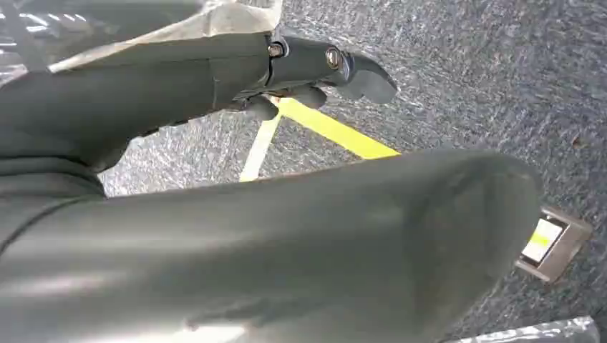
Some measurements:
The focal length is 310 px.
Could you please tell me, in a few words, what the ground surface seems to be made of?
Grey carpet

What depth would a depth sensor at the camera report for pixel 416,19?
I'd say 57.4 cm.

What distance is pixel 579,118 from the camera at?
Approximately 48.4 cm.

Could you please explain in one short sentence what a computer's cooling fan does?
It moves air through the computer to keep its parts from overheating.

What's the as-the-crow-flies distance from the grey carpet floor @ 466,71 to pixel 431,119?
10.0 cm

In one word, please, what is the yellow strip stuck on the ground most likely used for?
Marking

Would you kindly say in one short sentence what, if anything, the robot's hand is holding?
The robot's hand doesn't appear to be holding anything.

Need depth of pixel 431,119 from the camera.
I'd say 58.3 cm.

